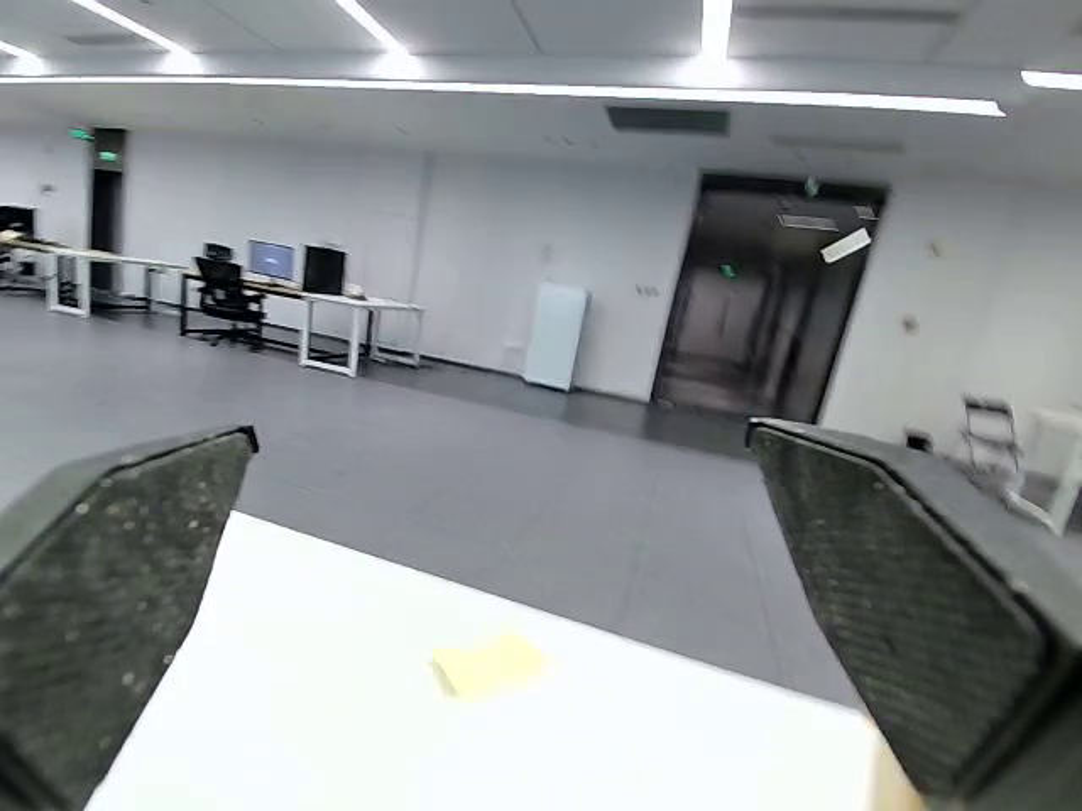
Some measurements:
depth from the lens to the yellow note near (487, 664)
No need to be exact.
Approximately 16 inches.
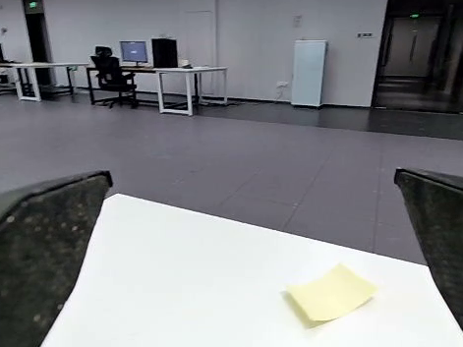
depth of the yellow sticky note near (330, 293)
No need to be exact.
Approximately 12 inches.
